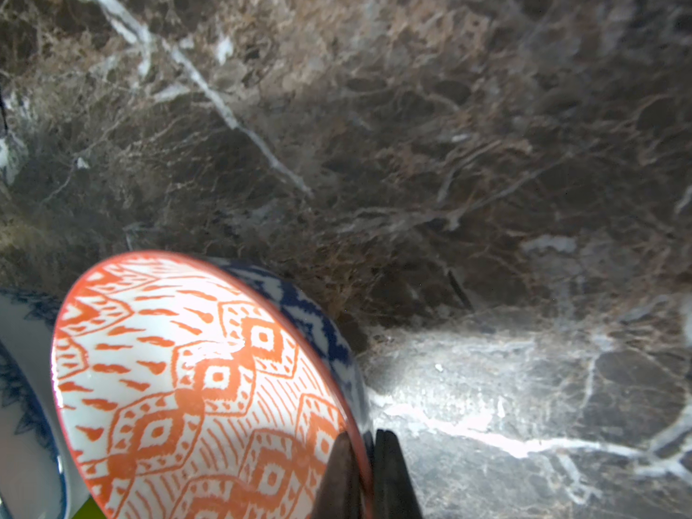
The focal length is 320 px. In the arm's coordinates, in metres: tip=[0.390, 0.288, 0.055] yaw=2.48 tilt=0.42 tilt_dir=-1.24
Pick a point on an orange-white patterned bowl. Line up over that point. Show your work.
Orange-white patterned bowl: at (205, 412)
Going straight down, the gripper lands at: (397, 372)
Offset right in the image ~ -0.080 m
Offset up in the image ~ -0.021 m
Image right, in the arm's axes = (cos(yaw), sin(yaw)) = (cos(2.48), sin(2.48)) = (-0.789, 0.614)
Image up, in the arm's axes = (-sin(yaw), cos(yaw)) = (-0.614, -0.789)
Move = offset right * image right + offset up * image up = -0.080 * (-0.789, 0.614) + (-0.021) * (-0.614, -0.789) = (0.076, -0.033) m
Goal = tip + move = (0.390, 0.288) + (0.076, -0.033) = (0.466, 0.255) m
Length of the move = sqrt(0.076**2 + (-0.033)**2) = 0.083 m
Lined up before the move (within 0.02 m)? 0.083 >= 0.02, so no
